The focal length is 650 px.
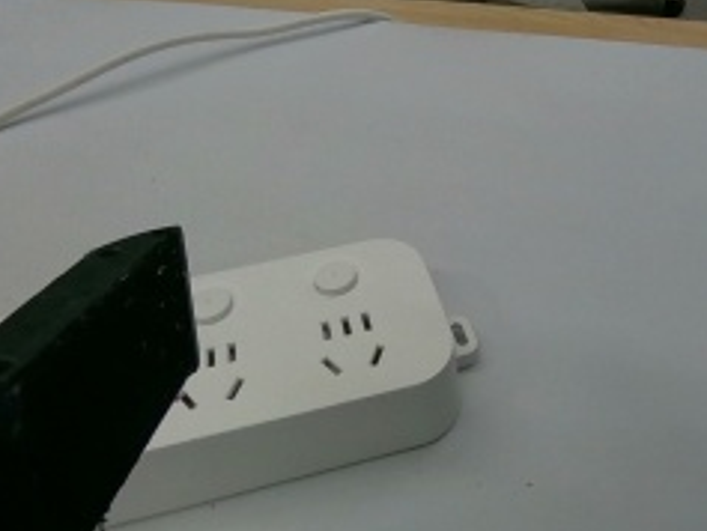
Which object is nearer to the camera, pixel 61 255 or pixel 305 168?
pixel 61 255

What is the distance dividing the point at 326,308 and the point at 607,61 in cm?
28.4

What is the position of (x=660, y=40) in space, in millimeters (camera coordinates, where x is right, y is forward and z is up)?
(229, 454, 168)

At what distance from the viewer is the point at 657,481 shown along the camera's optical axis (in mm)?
183

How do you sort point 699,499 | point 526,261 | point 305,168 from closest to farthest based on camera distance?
point 699,499
point 526,261
point 305,168

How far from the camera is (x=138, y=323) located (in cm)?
8.5

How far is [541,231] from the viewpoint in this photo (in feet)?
0.899

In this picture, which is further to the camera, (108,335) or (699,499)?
(699,499)

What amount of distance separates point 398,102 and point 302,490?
245 mm

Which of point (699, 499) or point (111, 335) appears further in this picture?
point (699, 499)

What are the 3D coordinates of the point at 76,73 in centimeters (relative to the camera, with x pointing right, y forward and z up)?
(-17.3, 42.4, 12.2)

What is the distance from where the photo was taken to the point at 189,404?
0.191 metres

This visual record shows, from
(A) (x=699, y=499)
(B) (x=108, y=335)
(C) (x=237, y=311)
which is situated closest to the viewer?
(B) (x=108, y=335)

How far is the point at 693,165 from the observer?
297 millimetres

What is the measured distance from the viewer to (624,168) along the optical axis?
30.2cm

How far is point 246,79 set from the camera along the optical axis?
16.73 inches

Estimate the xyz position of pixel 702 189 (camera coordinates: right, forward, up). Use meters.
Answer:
(0.162, 0.283, 0.035)

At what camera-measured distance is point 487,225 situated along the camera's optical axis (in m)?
0.282

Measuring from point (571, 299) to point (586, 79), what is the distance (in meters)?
0.192

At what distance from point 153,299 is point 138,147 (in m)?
0.302

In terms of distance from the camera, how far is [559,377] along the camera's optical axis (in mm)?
216

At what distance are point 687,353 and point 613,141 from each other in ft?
0.471

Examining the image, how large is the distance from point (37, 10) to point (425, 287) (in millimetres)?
516
